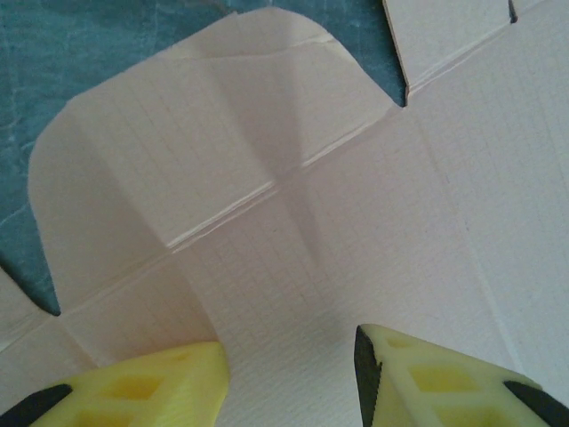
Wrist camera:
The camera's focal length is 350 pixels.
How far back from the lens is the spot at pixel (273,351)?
The camera is 9.7 cm from the spot at pixel (273,351).
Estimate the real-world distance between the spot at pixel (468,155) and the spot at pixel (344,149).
About 3.9 cm.
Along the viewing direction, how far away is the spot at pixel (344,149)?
I'd estimate 9.1 cm.
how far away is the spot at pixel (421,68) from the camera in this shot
Approximately 9.2 cm.
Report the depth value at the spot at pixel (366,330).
8.5 cm.
